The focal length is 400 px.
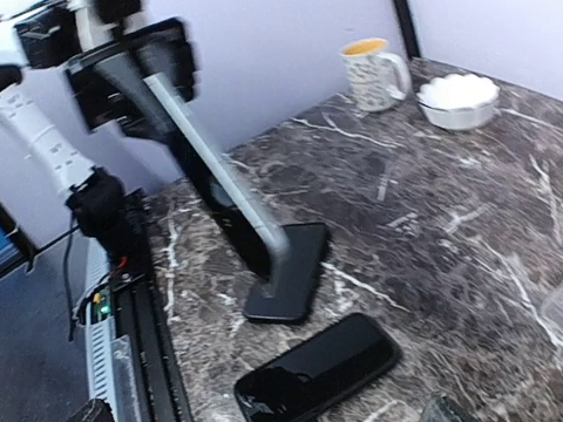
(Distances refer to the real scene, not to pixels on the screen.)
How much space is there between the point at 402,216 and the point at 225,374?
28.3 cm

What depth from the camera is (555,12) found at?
0.496 metres

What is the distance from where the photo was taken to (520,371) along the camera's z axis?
0.937 feet

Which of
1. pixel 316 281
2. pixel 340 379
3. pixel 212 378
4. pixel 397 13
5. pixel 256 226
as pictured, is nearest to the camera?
pixel 256 226

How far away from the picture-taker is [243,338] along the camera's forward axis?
1.394 ft

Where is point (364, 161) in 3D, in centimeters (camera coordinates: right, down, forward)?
(12.8, -7.7, 61.1)

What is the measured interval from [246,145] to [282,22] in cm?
27.4

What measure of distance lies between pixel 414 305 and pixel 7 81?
622 millimetres

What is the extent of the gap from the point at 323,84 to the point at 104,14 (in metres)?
0.706

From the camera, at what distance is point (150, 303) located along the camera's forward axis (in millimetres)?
524

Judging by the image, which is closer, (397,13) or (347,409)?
(347,409)

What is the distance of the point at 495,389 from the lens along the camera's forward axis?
0.283 m

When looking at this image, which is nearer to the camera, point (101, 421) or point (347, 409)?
point (101, 421)

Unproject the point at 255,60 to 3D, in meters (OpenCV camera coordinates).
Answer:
(-0.053, -0.312, 0.792)

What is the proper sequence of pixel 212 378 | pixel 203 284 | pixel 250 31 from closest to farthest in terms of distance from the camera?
pixel 212 378
pixel 203 284
pixel 250 31

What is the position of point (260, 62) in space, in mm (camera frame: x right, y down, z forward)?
(-41, -309, 800)

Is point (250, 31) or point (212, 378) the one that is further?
point (250, 31)

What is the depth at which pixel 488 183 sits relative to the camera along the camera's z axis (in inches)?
18.66

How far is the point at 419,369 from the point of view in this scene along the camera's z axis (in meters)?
0.327

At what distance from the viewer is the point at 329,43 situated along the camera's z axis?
0.843m

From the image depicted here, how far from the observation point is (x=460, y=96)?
24.70 inches

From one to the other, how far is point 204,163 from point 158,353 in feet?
1.071

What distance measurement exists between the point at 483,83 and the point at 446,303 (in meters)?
0.415
